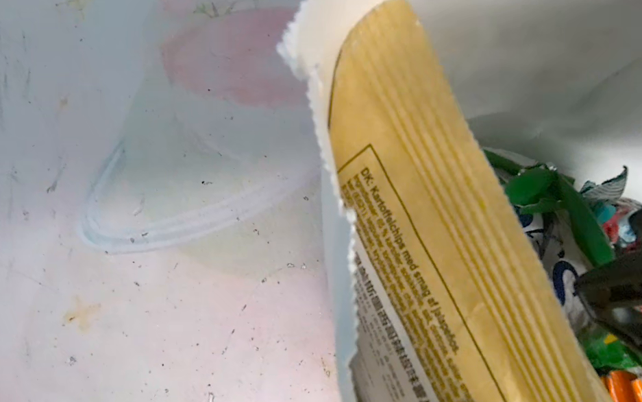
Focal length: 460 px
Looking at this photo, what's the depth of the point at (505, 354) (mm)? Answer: approx. 93 mm
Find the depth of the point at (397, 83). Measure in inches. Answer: approx. 4.3 in
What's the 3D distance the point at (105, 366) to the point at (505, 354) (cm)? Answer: approx. 32.5 cm
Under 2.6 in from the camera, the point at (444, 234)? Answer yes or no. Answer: no
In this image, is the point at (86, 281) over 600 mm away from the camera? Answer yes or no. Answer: no
